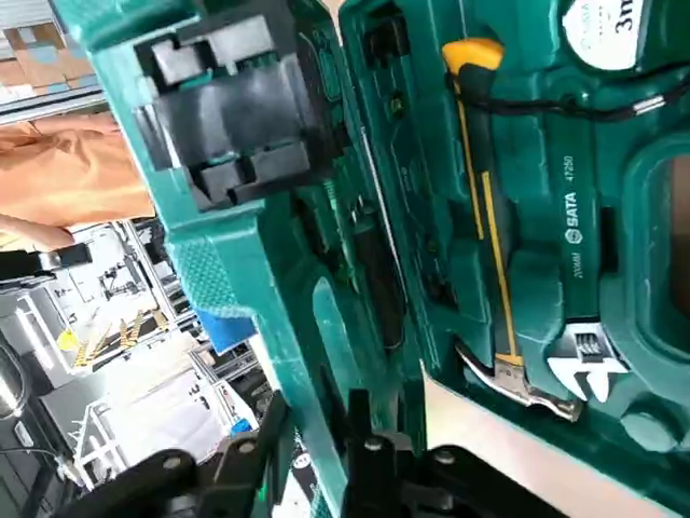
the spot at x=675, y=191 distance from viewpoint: 20.2 centimetres
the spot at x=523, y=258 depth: 28.4 centimetres
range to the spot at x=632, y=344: 23.7 centimetres
